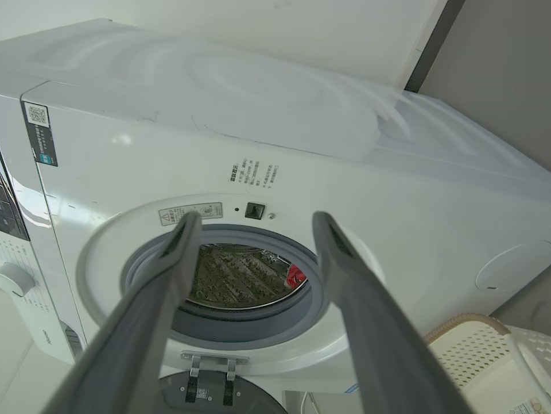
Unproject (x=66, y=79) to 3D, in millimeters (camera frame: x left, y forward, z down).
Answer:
(228, 280, -139)

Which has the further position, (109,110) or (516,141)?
(516,141)

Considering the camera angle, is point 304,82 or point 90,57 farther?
point 304,82

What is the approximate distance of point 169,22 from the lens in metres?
0.713

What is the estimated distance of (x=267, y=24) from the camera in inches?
28.77

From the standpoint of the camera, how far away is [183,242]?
9.0 cm

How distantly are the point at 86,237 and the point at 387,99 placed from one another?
0.654 m

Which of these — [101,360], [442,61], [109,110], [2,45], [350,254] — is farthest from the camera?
[442,61]

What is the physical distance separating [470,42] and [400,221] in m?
0.601

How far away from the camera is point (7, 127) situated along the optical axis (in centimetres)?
24.5

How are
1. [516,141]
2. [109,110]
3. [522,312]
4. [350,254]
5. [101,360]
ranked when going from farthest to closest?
[516,141], [522,312], [109,110], [350,254], [101,360]

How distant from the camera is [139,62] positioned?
1.312ft

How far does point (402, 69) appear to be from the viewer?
83.3 centimetres

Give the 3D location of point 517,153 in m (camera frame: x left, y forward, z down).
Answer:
(-0.433, 0.517, -0.095)

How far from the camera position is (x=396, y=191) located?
0.329 meters

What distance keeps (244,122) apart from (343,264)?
0.260 meters

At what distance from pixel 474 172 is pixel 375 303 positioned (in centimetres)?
38.4

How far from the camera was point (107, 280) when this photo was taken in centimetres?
41.8

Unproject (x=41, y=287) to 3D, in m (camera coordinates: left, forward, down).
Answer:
(0.369, 0.405, 0.128)

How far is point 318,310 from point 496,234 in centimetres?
28.7

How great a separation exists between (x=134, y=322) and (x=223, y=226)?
306mm

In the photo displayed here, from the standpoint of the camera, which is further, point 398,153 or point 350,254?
point 398,153

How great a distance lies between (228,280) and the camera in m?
0.709
